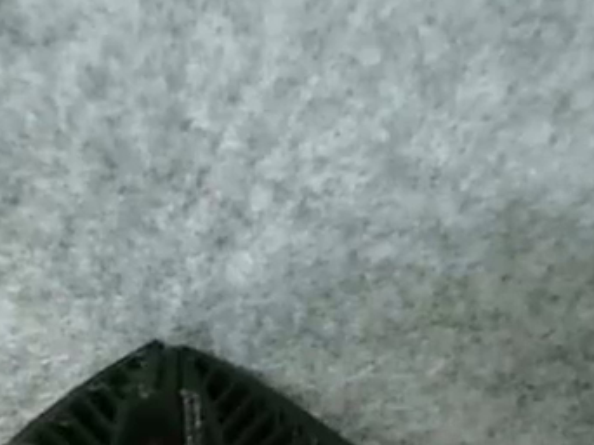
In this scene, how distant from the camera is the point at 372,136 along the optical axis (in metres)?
0.11

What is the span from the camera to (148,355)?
11.5 centimetres

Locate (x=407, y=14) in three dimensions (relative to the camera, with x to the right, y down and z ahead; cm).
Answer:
(1.4, -2.6, 10.3)

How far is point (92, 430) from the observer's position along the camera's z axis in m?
0.10

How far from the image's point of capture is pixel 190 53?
0.10 metres

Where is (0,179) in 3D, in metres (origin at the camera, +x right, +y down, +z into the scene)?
(-0.041, -0.006, 0.107)

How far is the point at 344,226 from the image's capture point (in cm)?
11.3

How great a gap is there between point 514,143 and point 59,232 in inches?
2.54

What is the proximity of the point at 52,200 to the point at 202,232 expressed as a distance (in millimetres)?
21

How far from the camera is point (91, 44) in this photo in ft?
0.33

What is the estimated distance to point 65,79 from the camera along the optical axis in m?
0.10

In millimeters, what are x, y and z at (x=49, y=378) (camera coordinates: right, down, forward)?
(-38, 24, 119)

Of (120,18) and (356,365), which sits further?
(356,365)

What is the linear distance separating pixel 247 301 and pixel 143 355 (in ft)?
0.06

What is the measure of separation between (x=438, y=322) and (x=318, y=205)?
0.03 m

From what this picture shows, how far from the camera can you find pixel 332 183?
0.362 ft

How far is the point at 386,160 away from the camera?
0.11m

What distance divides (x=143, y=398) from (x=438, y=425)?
0.160 ft

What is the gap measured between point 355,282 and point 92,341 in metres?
0.04

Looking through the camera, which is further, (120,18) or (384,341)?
(384,341)
